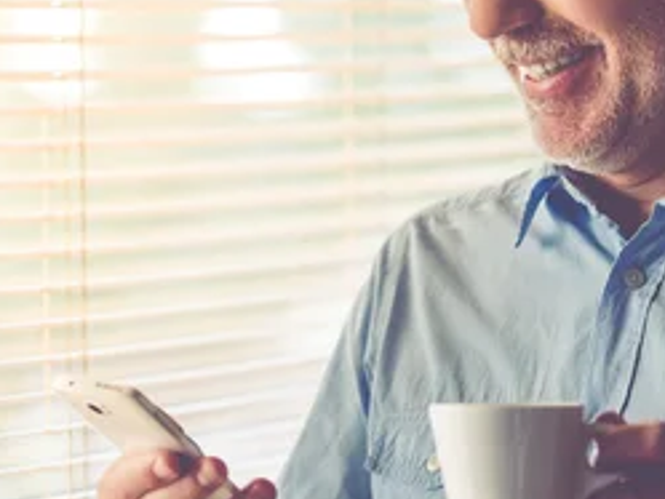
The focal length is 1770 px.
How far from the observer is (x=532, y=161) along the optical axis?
2173 millimetres

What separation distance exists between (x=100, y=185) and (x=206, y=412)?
10.8 inches

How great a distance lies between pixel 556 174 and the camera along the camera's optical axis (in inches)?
59.0

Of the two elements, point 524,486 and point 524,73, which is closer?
point 524,486

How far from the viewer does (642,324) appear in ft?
4.59

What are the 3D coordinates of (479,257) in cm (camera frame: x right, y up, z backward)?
(13, -1, -155)

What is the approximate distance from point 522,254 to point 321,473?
0.85 ft

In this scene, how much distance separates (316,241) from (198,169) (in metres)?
0.19

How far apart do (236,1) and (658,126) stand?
0.58 metres

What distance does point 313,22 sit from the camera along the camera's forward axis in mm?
1923

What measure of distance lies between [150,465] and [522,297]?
0.43 metres

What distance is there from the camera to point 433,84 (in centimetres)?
206

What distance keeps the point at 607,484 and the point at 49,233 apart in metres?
0.84

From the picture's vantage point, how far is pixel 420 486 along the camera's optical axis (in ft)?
4.80

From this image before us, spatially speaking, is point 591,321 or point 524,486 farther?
point 591,321

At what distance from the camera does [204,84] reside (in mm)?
1827

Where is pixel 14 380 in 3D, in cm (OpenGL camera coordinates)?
(-30, -12, -170)

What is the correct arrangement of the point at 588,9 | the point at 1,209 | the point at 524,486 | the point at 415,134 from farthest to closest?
the point at 415,134 → the point at 1,209 → the point at 588,9 → the point at 524,486

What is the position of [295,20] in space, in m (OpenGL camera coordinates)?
(-0.04, 0.25, -1.90)

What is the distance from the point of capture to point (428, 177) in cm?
205

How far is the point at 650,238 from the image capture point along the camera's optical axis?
1.41 metres

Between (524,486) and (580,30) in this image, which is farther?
(580,30)

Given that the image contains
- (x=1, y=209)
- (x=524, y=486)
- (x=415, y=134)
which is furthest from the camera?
(x=415, y=134)
